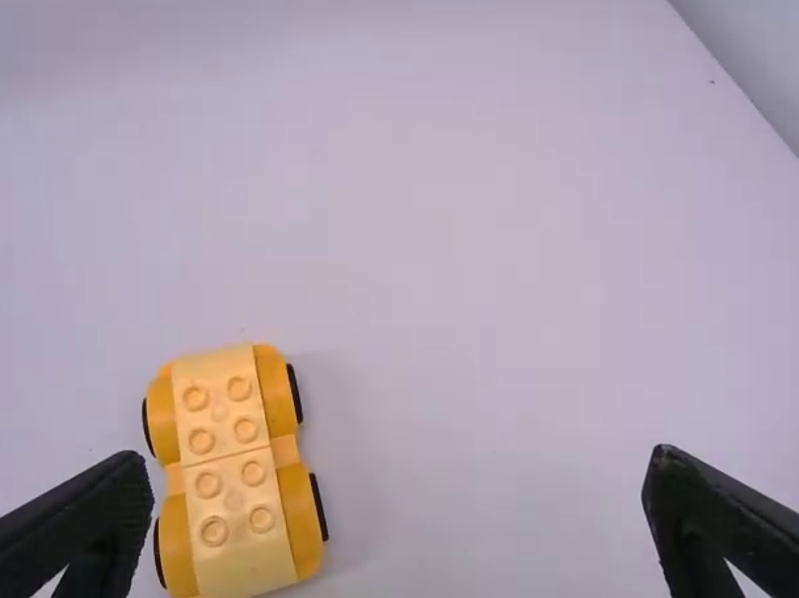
(1) What is the distance that the fingertips are from the black wheel at x=290, y=369? Round it.
Solution: 5 in
